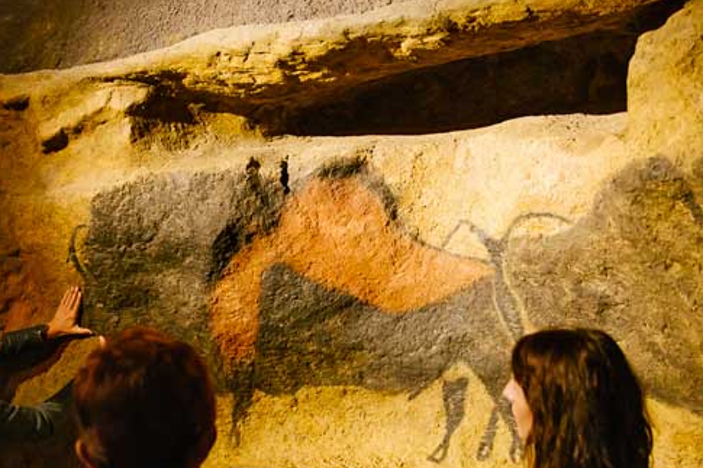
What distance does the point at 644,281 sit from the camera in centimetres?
241

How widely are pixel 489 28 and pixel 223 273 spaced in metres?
1.18

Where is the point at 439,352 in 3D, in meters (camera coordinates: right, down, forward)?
(0.29, 0.39, 2.67)

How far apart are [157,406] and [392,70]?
2.16 m

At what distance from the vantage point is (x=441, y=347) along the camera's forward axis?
2667 mm

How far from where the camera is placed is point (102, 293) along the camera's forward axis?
2853mm

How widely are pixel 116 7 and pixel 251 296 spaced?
143 centimetres

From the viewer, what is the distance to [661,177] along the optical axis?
236 cm

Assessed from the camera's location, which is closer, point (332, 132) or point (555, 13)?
point (555, 13)

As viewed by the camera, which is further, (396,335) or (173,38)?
(173,38)

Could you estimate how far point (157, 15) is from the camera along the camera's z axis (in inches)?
129

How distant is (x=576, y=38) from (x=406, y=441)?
142cm

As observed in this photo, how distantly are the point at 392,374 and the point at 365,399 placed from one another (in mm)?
128

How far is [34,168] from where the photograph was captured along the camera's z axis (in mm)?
3013

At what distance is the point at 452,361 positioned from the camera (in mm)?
2652

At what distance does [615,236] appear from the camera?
8.01 feet

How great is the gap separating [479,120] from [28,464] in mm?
2062

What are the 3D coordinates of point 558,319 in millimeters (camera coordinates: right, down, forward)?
(625, 266, 2521)

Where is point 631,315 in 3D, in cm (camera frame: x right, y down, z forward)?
(80, 24, 243)

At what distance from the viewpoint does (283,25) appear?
276cm
